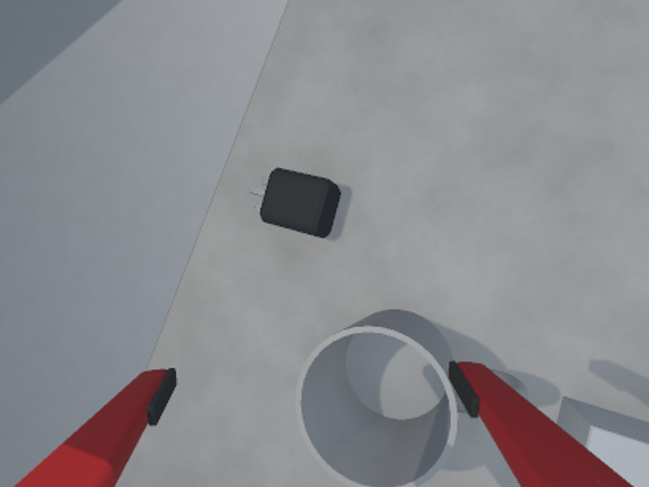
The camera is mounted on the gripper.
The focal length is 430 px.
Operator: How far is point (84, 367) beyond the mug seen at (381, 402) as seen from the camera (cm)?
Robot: About 106.0 cm.
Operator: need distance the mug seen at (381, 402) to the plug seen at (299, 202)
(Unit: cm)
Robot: About 15.4 cm.
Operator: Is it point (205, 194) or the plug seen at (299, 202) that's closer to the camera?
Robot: The plug seen at (299, 202).
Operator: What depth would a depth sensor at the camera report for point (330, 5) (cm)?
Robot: About 34.3 cm.
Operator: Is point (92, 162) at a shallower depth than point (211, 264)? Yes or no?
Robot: No.
